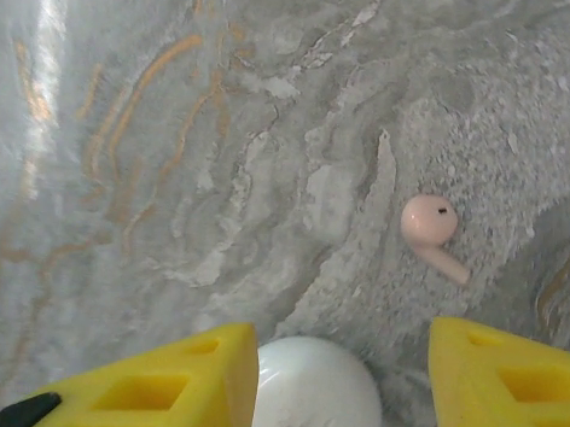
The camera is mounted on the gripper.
<question>If the tiny pale earbud at column 429, row 220 and the white disc at column 317, row 397 were both pushed leftward across the camera's view, which of the white disc at column 317, row 397 or the tiny pale earbud at column 429, row 220 would be in the lead?</question>
<answer>the white disc</answer>
<question>Put a dot at the midpoint of the white disc at column 317, row 397 and the tiny pale earbud at column 429, row 220: is the white disc at column 317, row 397 to the dot's left or right?</question>
<answer>left</answer>
